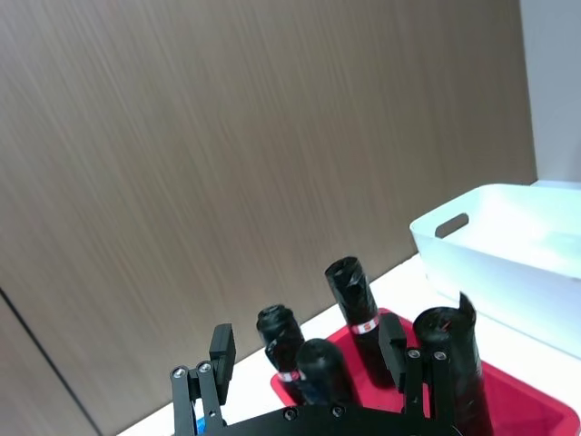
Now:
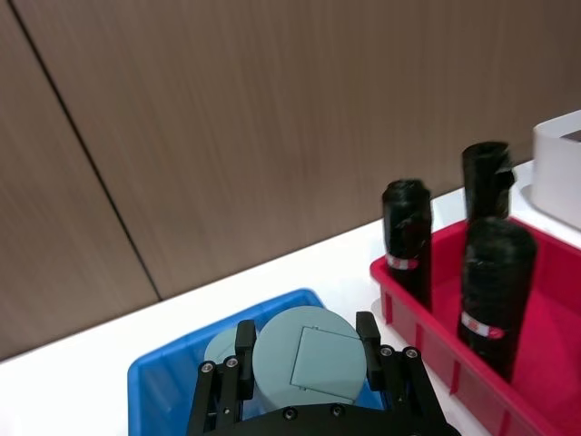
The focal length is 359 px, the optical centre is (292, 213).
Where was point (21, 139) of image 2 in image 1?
out of view
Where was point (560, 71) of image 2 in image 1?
[435, 170]
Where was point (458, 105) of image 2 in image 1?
[353, 214]
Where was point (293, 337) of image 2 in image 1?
out of view
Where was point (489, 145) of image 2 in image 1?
[346, 262]
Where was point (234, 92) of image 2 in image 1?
[148, 245]
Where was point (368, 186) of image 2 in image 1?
[287, 296]
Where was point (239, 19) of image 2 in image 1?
[143, 191]
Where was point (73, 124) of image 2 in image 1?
[9, 298]
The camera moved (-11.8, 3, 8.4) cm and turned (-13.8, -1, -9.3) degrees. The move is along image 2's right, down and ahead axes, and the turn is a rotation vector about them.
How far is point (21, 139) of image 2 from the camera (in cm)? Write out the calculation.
In image 1: out of view, so can't triangulate
Depth ≈ 34.0 cm
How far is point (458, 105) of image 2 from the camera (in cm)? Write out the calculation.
In image 1: (353, 214)
Lens distortion: small
Corrected for the turn = (353, 214) rotated by (13.8, 1, 9.3) degrees = (367, 137)
Shift in x = 367 - 458 = -91 px
Pixels from centre = 367 - 292 = 75 px
Depth = (focal length × move right - pixels from centre × move ahead) / shift = (359 × (-11.8) - 75 × 8.4) / (-91) = (-4236.2 - 630) / (-91) = -4866.2 / (-91) = 53.5 cm
